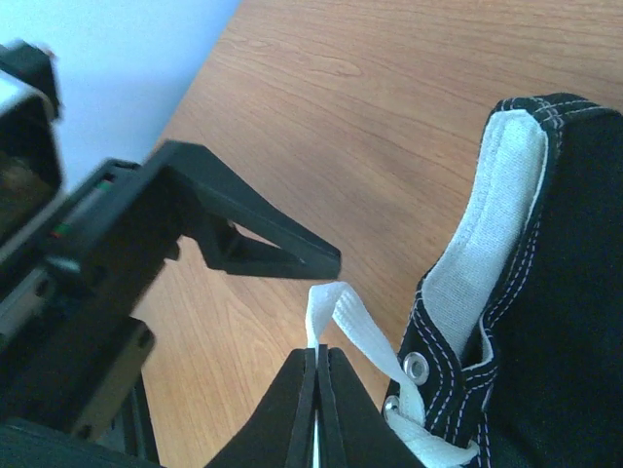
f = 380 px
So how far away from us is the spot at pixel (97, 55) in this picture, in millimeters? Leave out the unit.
504
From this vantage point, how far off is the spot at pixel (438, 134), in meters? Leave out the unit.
0.214
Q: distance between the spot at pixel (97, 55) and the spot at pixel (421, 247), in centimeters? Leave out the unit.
52.2
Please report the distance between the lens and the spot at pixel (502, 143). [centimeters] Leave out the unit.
12.0
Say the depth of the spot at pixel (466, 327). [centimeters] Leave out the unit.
13.1
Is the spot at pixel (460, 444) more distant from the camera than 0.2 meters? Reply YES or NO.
NO.
